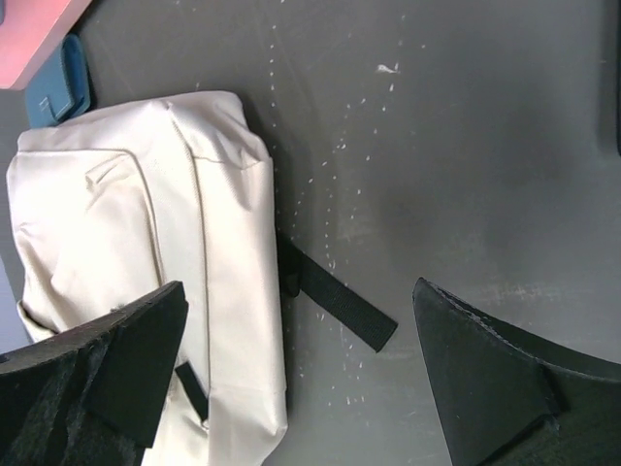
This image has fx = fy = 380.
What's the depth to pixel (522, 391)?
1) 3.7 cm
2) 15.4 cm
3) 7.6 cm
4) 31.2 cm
3)
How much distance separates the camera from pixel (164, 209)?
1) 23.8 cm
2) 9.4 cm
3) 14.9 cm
1)
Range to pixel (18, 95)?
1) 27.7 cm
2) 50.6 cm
2)
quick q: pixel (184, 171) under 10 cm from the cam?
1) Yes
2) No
2)
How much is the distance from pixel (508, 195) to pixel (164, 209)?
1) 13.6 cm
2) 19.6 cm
2)
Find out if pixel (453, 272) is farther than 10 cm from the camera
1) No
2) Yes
2)
